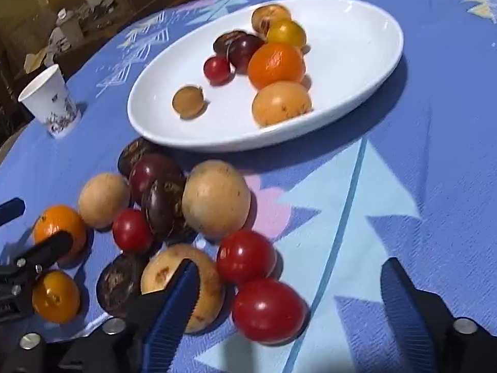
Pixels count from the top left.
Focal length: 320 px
Q1. How broad is the red tomato at (268, 312) in centimeters? Reply in plain English.
A1. To fit around the red tomato at (268, 312), the fingers should spread 3.3 centimetres.

Q2. distance camera the plate
[centimeters] Reply in plain English.
A2. Along the camera's viewing axis, the plate is 28.5 centimetres out.

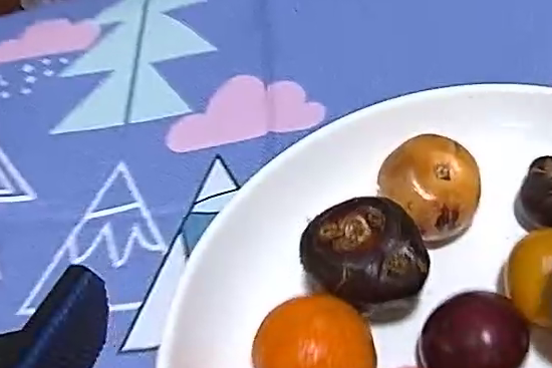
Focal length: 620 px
Q3. How broad is the dark brown wrinkled fruit at (365, 252) in centimeters? Reply in plain English.
A3. To fit around the dark brown wrinkled fruit at (365, 252), the fingers should spread 4.4 centimetres.

Q4. distance camera the dark purple fruit at (477, 337)
[centimeters] Reply in plain English.
A4. Along the camera's viewing axis, the dark purple fruit at (477, 337) is 19.5 centimetres out.

